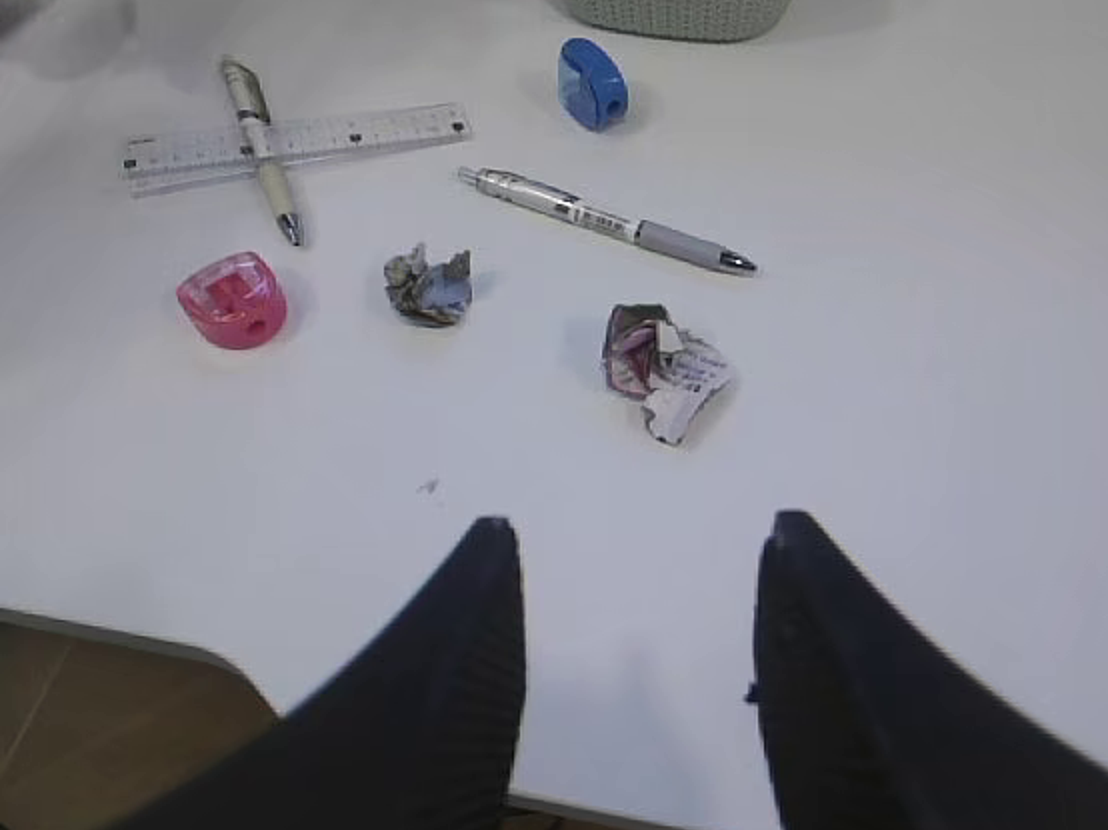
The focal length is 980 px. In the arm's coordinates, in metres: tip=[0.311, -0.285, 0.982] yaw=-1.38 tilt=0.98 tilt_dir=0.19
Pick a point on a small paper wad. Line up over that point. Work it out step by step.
Small paper wad: at (661, 365)
Spot straight below the gripper: (624, 786)
Gap right in the image ≈ 0.016 m
Gap up in the image ≈ 0.152 m
Image right, in the arm's axes = (cos(yaw), sin(yaw)) = (cos(-1.38), sin(-1.38)) = (0.190, -0.982)
Image up, in the arm's axes = (-sin(yaw), cos(yaw)) = (0.982, 0.190)
Move = gap right × image right + gap up × image up = 0.016 × (0.190, -0.982) + 0.152 × (0.982, 0.190) = (0.152, 0.013) m
Goal = tip + move = (0.311, -0.285) + (0.152, 0.013) = (0.463, -0.272) m
Length of the move = √(0.152² + 0.013²) = 0.153 m
Lined up to begin with (within 0.02 m)? 0.153 ≥ 0.02, so no
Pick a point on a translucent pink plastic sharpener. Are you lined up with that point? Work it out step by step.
Translucent pink plastic sharpener: at (233, 299)
Spot straight below the gripper: (624, 786)
Gap right in the image ≈ -0.160 m
Gap up in the image ≈ 0.189 m
Image right, in the arm's axes = (cos(yaw), sin(yaw)) = (cos(-1.38), sin(-1.38)) = (0.190, -0.982)
Image up, in the arm's axes = (-sin(yaw), cos(yaw)) = (0.982, 0.190)
Move = gap right × image right + gap up × image up = -0.160 × (0.190, -0.982) + 0.189 × (0.982, 0.190) = (0.155, 0.193) m
Goal = tip + move = (0.311, -0.285) + (0.155, 0.193) = (0.466, -0.092) m
Length of the move = √(0.155² + 0.193²) = 0.248 m
Lined up (within 0.02 m)? 0.248 ≥ 0.02, so no
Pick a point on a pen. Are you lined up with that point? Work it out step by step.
Pen: at (505, 185)
Spot straight below the gripper: (624, 786)
Gap right in the image ≈ -0.053 m
Gap up in the image ≈ 0.261 m
Image right, in the arm's axes = (cos(yaw), sin(yaw)) = (cos(-1.38), sin(-1.38)) = (0.190, -0.982)
Image up, in the arm's axes = (-sin(yaw), cos(yaw)) = (0.982, 0.190)
Move = gap right × image right + gap up × image up = -0.053 × (0.190, -0.982) + 0.261 × (0.982, 0.190) = (0.246, 0.102) m
Goal = tip + move = (0.311, -0.285) + (0.246, 0.102) = (0.557, -0.183) m
Length of the move = √(0.246² + 0.102²) = 0.266 m
Lined up (within 0.02 m)? 0.266 ≥ 0.02, so no
